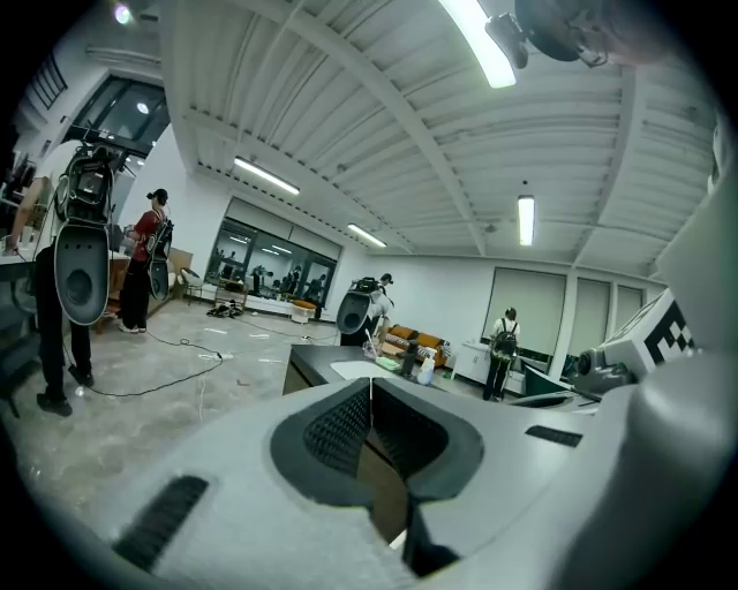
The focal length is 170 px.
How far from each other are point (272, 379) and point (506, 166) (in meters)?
3.370

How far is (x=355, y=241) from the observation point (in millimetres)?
5541

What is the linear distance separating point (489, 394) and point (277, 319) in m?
4.530

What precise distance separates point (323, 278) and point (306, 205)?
2.212 metres

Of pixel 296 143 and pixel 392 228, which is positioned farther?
pixel 392 228

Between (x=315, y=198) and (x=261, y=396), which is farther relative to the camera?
(x=315, y=198)

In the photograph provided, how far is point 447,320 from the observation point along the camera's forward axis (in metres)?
3.861

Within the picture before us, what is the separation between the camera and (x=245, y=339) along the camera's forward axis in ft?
7.203

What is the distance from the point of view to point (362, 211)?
3273 millimetres

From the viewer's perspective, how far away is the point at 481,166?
1.521 metres

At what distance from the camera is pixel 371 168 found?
2152 millimetres

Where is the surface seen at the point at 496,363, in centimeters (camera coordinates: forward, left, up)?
(231.5, -203.2, -112.2)

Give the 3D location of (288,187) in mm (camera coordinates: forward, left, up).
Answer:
(2472, 1319, 1755)

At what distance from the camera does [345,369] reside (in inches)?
27.25

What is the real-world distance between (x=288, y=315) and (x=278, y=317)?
322 mm

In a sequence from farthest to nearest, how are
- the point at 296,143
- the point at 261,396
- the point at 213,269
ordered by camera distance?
the point at 213,269
the point at 296,143
the point at 261,396

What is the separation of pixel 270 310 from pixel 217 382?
10.252 ft

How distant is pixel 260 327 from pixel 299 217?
3.001 m

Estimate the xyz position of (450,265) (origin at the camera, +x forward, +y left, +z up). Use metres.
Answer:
(4.101, -2.029, 0.697)

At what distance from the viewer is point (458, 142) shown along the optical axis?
133.8cm

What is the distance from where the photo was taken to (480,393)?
2482 millimetres

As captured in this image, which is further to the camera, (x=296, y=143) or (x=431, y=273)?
(x=431, y=273)

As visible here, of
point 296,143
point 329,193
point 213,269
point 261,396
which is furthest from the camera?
point 213,269
